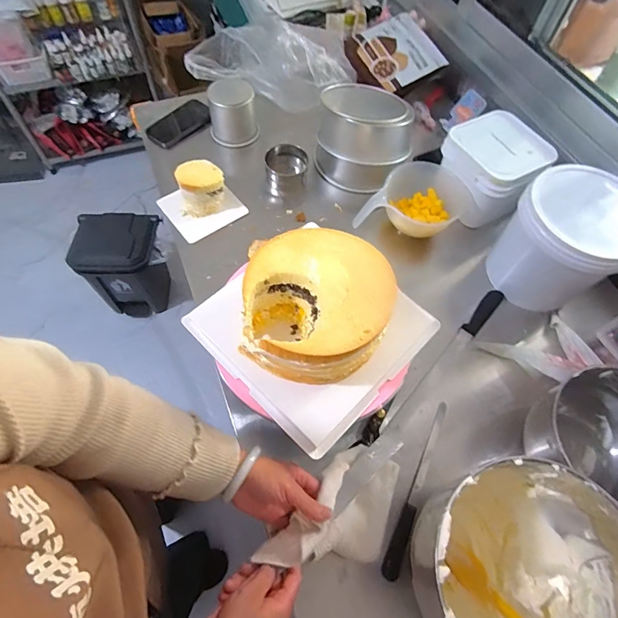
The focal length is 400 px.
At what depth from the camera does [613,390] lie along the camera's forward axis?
24.07 inches

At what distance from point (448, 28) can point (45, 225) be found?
1665 millimetres

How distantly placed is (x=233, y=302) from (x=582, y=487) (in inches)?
18.81

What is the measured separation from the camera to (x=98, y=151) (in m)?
1.744

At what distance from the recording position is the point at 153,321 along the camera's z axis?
4.850ft

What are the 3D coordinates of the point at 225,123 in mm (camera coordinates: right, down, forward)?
(-180, -400, 864)

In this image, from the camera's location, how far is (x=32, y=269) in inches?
62.03

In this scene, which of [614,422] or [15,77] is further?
[15,77]

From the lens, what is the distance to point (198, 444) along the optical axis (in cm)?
44.7

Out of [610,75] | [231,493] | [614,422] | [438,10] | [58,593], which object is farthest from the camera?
[610,75]

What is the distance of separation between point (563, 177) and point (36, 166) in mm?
1988

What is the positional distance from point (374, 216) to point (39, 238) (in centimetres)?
150.2

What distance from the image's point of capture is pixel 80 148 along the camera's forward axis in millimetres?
1713

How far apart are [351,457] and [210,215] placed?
537 mm

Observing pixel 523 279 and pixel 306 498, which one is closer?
pixel 306 498

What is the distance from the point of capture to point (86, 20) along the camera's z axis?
1.447 metres

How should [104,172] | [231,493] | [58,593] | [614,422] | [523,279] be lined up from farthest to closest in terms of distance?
[104,172], [523,279], [614,422], [231,493], [58,593]

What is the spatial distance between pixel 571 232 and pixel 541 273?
11.0cm

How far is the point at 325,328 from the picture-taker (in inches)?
18.77

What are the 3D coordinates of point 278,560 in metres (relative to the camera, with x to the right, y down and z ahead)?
(-0.035, 0.292, 0.466)

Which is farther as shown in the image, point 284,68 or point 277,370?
point 284,68

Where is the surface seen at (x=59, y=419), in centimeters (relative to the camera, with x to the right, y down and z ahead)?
(-21.4, 9.5, 34.4)

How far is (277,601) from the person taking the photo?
432 mm
